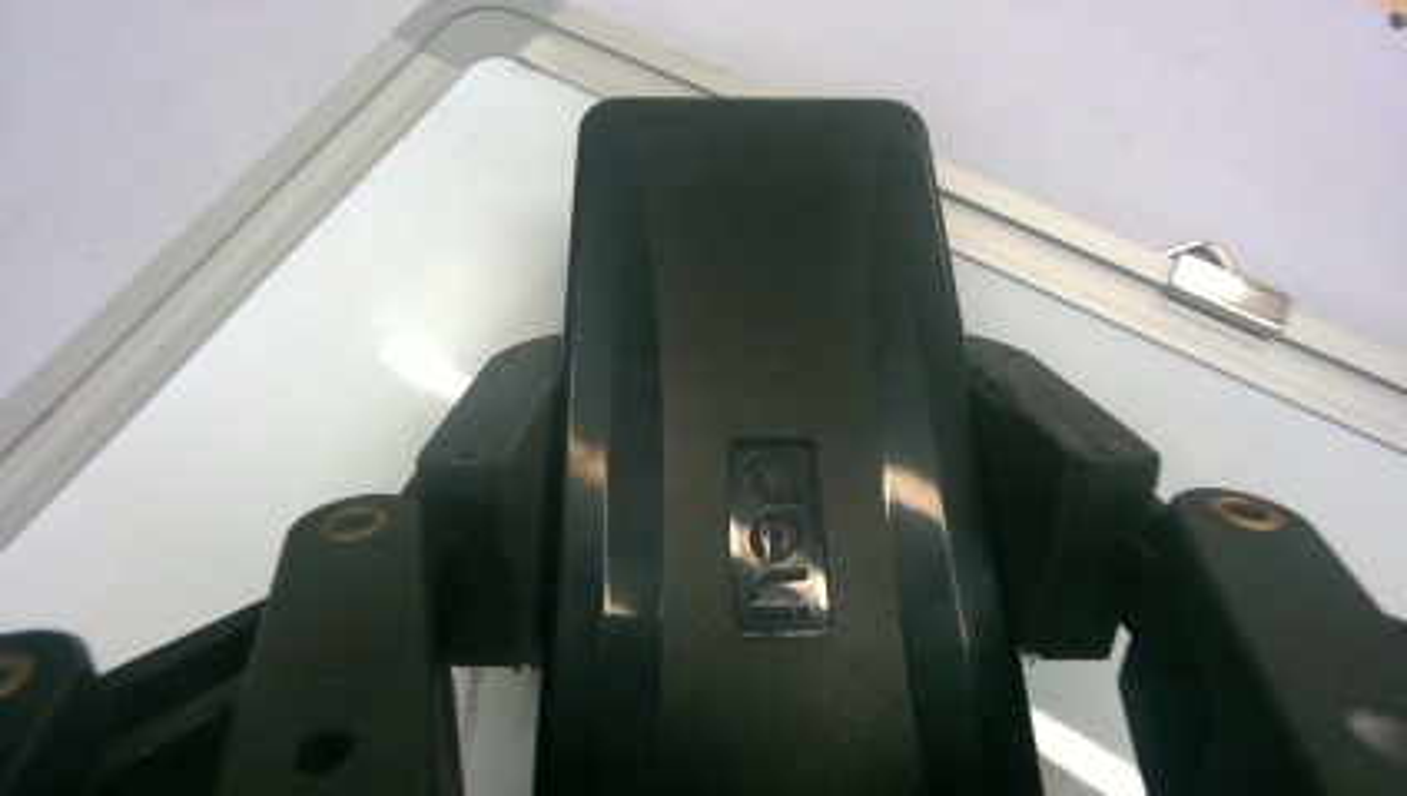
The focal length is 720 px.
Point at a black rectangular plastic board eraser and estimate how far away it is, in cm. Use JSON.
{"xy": [784, 658], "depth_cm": 7.0}
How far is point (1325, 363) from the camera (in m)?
0.124
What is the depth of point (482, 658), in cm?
7.4
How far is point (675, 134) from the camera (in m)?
0.094
